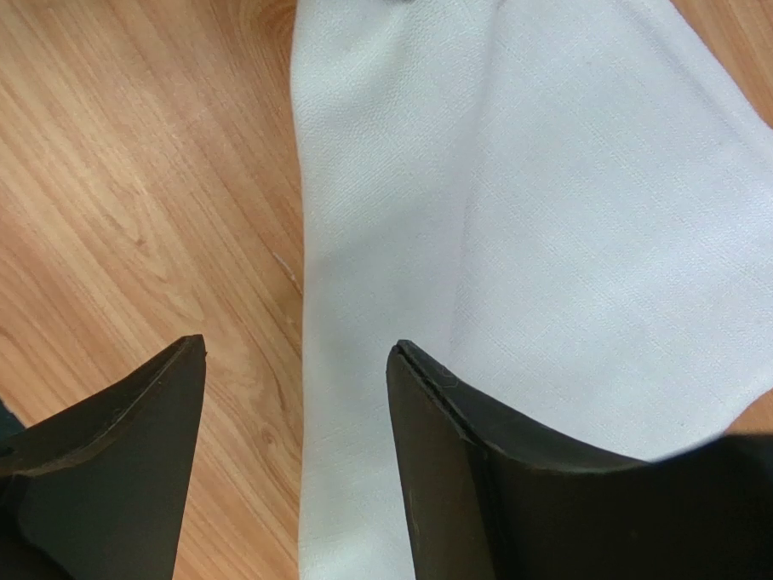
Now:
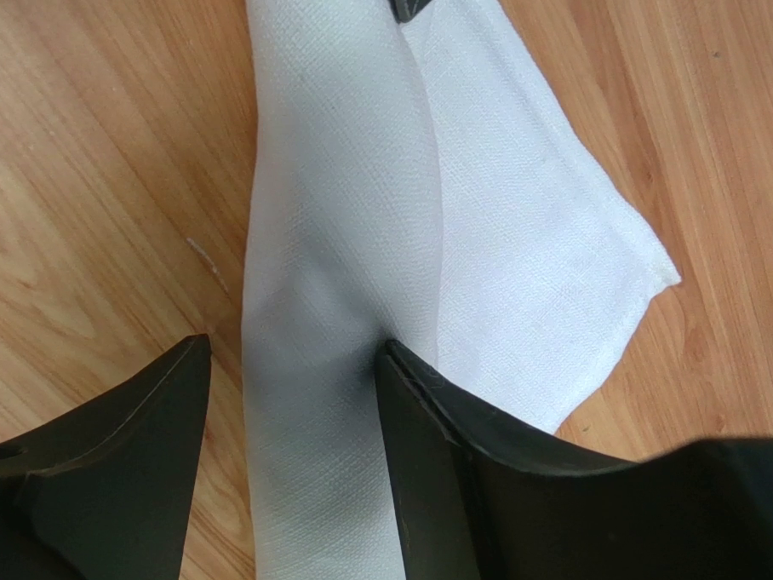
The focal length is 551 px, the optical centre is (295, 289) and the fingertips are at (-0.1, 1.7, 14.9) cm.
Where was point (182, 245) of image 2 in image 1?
[269, 257]
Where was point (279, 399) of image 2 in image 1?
[331, 397]
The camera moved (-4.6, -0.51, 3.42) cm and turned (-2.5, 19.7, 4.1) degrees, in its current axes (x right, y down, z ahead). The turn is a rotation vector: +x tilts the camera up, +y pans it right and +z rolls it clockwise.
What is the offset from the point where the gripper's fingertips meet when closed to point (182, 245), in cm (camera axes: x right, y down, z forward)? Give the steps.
Match in image 1: (269, 257)
Lens distortion: small
Corrected for the turn = (269, 257) rotated by (2.5, -19.7, -4.1) degrees = (64, 238)
Disparity in x = 64 - 182 = -118 px
Pixels from centre = 64 - 295 = -231 px
Depth = (focal length * move right - pixels from centre * move ahead) / disparity = (551 * (-4.6) - (-231) * 3.42) / (-118) = (-2534.6 - (-790.02)) / (-118) = -1744.58 / (-118) = 14.8 cm
Right of the camera = (x - centre x) * depth / focal length = (182 - 295) * 14.8 / 551 = -3.0 cm
Down from the camera = (y - centre y) * depth / focal length = (245 - 289) * 14.8 / 551 = -1.2 cm
Offset = (right, down, depth) - fingertips = (-3.0, -1.2, 14.8) - (-0.1, 1.7, 14.9) = (-2.9, -2.9, -0.1) cm
If I closed now, would that point be between the fingertips? no
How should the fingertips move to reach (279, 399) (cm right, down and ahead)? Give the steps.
Match in image 1: (331, 397)
Lens distortion: small
Corrected for the turn = (331, 397) rotated by (2.5, -19.7, -4.1) degrees = (145, 379)
Disparity in x = 145 - 279 = -134 px
Pixels from centre = 145 - 295 = -150 px
Depth = (focal length * move right - pixels from centre * move ahead) / disparity = (551 * (-4.6) - (-150) * 3.42) / (-134) = (-2534.6 - (-513)) / (-134) = -2021.6 / (-134) = 15.1 cm
Right of the camera = (x - centre x) * depth / focal length = (279 - 295) * 15.1 / 551 = -0.4 cm
Down from the camera = (y - centre y) * depth / focal length = (399 - 289) * 15.1 / 551 = 3.0 cm
Offset = (right, down, depth) - fingertips = (-0.4, 3.0, 15.1) - (-0.1, 1.7, 14.9) = (-0.3, 1.3, 0.2) cm
If I closed now, would that point be between the fingertips? yes
